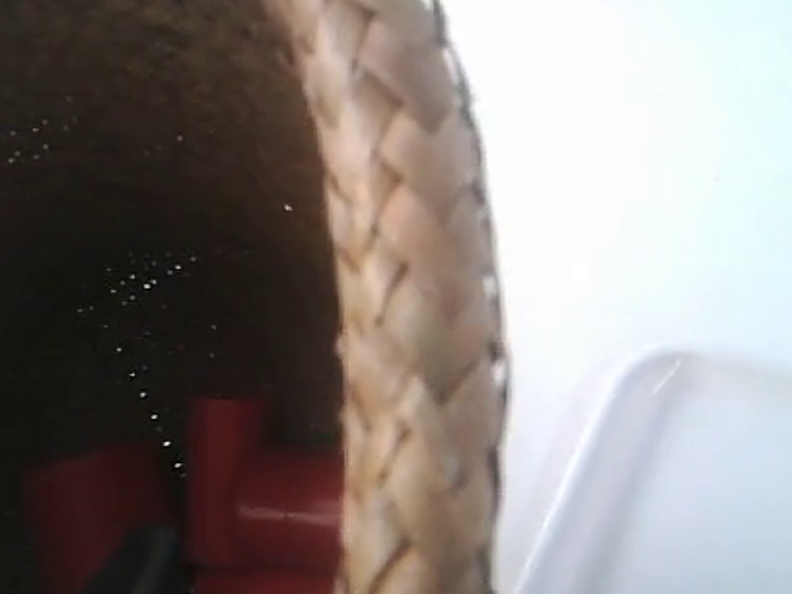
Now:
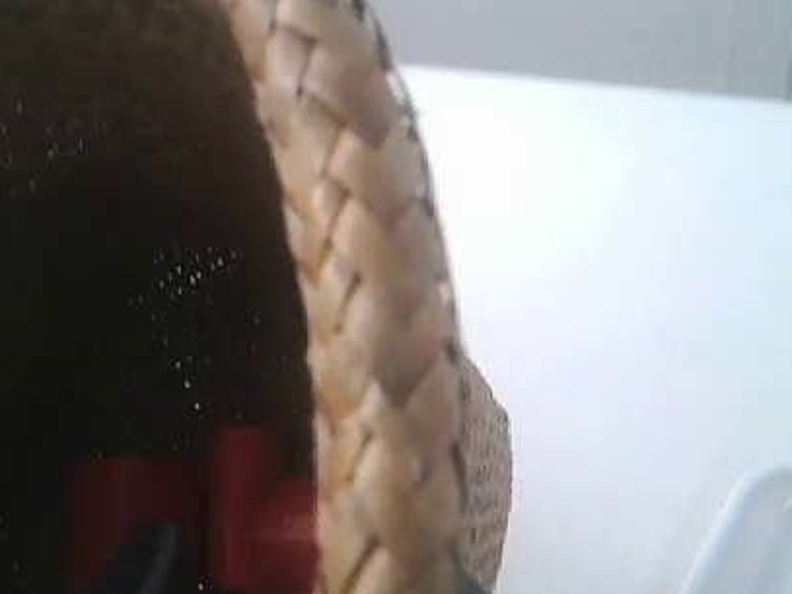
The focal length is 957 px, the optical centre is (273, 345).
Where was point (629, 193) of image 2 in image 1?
[504, 97]
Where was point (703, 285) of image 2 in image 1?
[576, 183]
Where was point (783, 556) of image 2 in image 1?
[654, 439]
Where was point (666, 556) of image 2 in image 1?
[548, 453]
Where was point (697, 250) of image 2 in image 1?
[570, 148]
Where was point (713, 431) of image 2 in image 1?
[588, 327]
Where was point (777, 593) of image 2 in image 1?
[649, 475]
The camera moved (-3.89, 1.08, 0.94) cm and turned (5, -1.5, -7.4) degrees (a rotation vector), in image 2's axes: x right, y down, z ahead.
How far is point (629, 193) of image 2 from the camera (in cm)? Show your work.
Match in image 1: (504, 97)
Lens distortion: small
Corrected for the turn = (504, 97) rotated by (-5, 1.5, 7.4) degrees = (551, 216)
Disparity in x = 551 - 629 = -78 px
Pixels from centre = 551 - 273 = 278 px
Depth = (focal length · move right - pixels from centre · move ahead) / disparity = (957 · (-3.89) - 278 · 0.94) / (-78) = (-3722.73 - 261.32) / (-78) = -3984.05 / (-78) = 51.1 cm
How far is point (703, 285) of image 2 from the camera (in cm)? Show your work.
Match in image 1: (576, 183)
Lens distortion: small
Corrected for the turn = (576, 183) rotated by (-5, 1.5, 7.4) degrees = (614, 308)
Disparity in x = 614 - 703 = -89 px
Pixels from centre = 614 - 273 = 341 px
Depth = (focal length · move right - pixels from centre · move ahead) / disparity = (957 · (-3.89) - 341 · 0.94) / (-89) = (-3722.73 - 320.54) / (-89) = -4043.27 / (-89) = 45.4 cm
